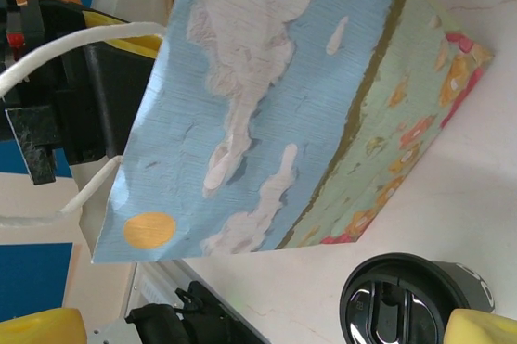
- If we moved the lid instead of the camera, which way sideways would it need to go to be horizontally centred in the photo?
= left
- Seen from the wrist camera, is moving the bag at [300, 93] toward the lid a move to the right or to the left?
= right
- The gripper should line up with the bag at [300, 93]. Does that mean moving down or up in the image?
= up
- As seen in the frame, should the bag at [300, 93] be carried up or down to reach the lid?
= down
